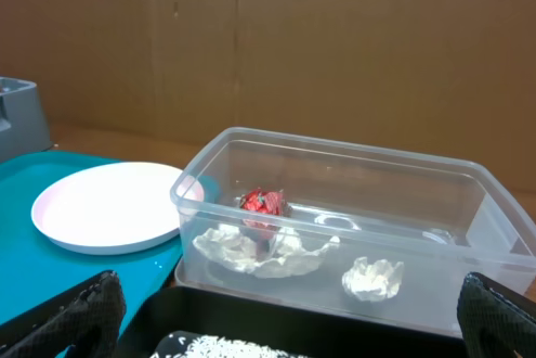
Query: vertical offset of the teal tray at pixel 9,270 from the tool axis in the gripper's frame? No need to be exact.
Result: It's 0.16 m down in the gripper's frame.
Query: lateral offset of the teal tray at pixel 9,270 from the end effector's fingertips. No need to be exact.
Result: 0.27 m left or so.
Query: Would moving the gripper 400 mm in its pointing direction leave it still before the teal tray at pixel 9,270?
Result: nope
